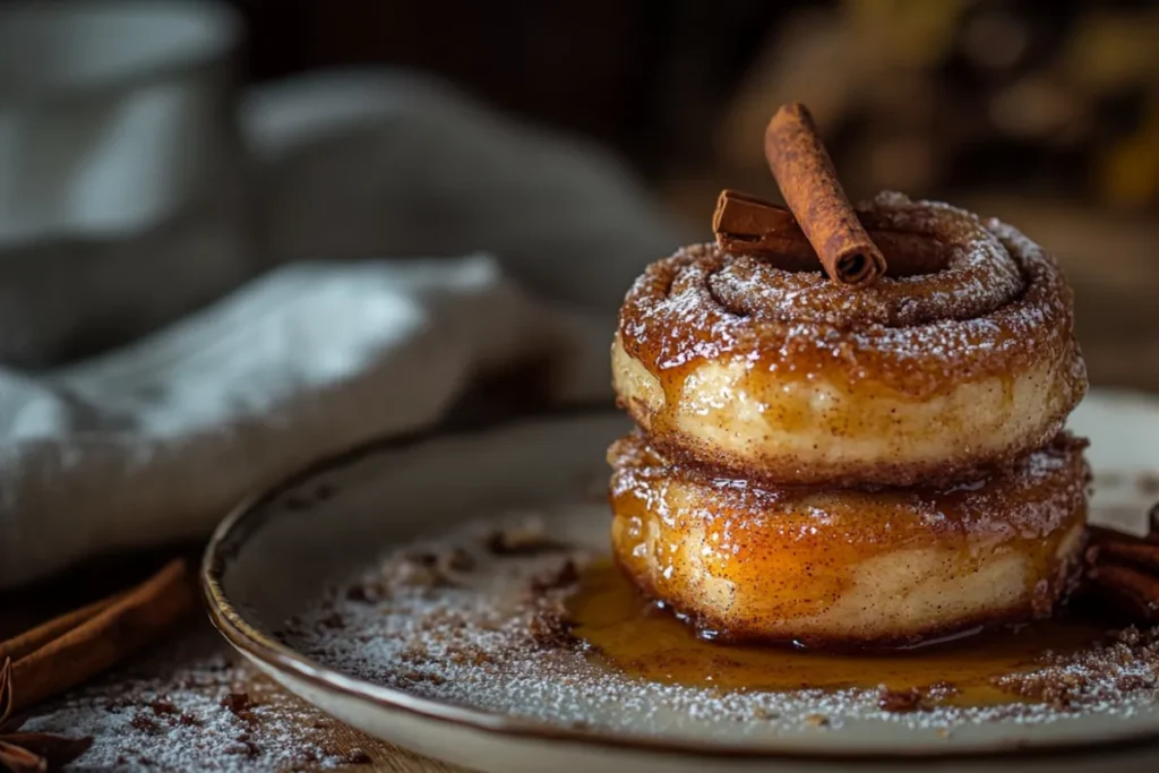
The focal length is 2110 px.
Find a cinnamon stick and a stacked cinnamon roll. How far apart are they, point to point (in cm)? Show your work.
Cinnamon stick: at (818, 198), depth ≈ 37.6 cm
Stacked cinnamon roll: at (852, 437), depth ≈ 35.1 cm
Gap across the image ≈ 4.2 cm
Depth gap = 37.6 - 35.1 = 2.5 cm
Total distance = √(gap across the image² + depth gap²) = √(4.2² + 2.5²) = 4.9 cm
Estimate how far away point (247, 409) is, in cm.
45.0
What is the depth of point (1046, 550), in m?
0.371
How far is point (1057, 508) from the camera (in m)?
0.372
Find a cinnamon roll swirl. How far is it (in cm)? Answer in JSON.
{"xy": [856, 353], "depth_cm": 34.9}
